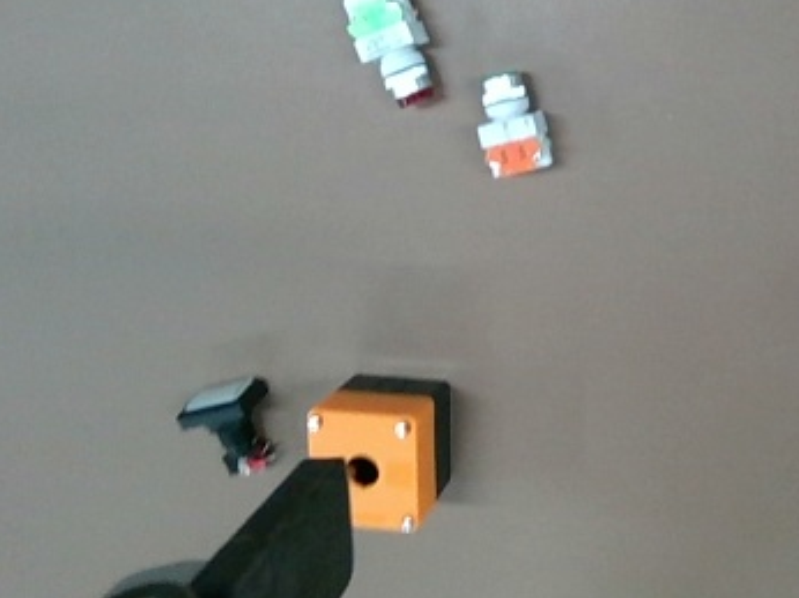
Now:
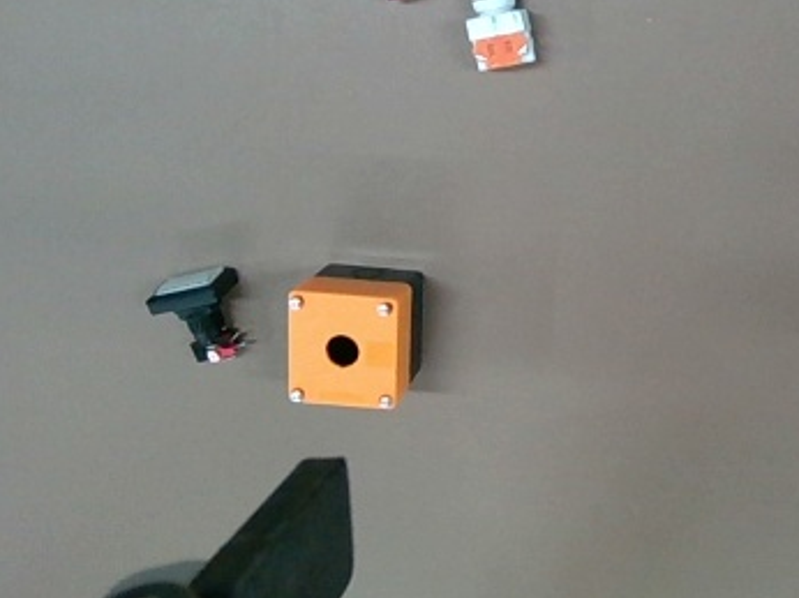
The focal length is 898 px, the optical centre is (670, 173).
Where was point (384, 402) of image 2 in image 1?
[406, 524]
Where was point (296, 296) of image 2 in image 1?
[316, 416]
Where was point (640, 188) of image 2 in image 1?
[668, 292]
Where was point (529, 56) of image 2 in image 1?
[545, 160]
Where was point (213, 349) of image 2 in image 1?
[245, 462]
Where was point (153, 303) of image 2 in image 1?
[184, 419]
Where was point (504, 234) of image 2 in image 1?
[529, 342]
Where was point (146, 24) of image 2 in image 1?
[170, 139]
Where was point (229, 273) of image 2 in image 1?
[258, 385]
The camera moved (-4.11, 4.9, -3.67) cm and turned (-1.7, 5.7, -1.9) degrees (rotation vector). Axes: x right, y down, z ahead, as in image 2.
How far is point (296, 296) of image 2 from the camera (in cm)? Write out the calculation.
Match in image 1: (316, 416)
Lens distortion: small
With the camera's turn undone = (316, 416) rotated by (1.7, -5.7, 1.9) degrees = (203, 384)
Disparity in x = 203 - 296 = -93 px
Pixels from centre = 203 - 670 = -467 px
Depth = (focal length * move right - pixels from centre * move ahead) / disparity = (898 * (-4.11) - (-467) * (-3.67)) / (-93) = (-3690.78 - 1713.89) / (-93) = -5404.67 / (-93) = 58.1 cm
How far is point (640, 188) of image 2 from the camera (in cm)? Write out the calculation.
Match in image 1: (668, 292)
Lens distortion: small
With the camera's turn undone = (668, 292) rotated by (1.7, -5.7, 1.9) degrees = (575, 264)
Disparity in y = 264 - 188 = 76 px
Pixels from centre = 264 - 173 = 91 px
Depth = (focal length * move down - pixels from centre * move ahead) / disparity = (898 * 4.9 - 91 * (-3.67)) / 76 = (4400.2 - (-333.97)) / 76 = 4734.17 / 76 = 62.3 cm
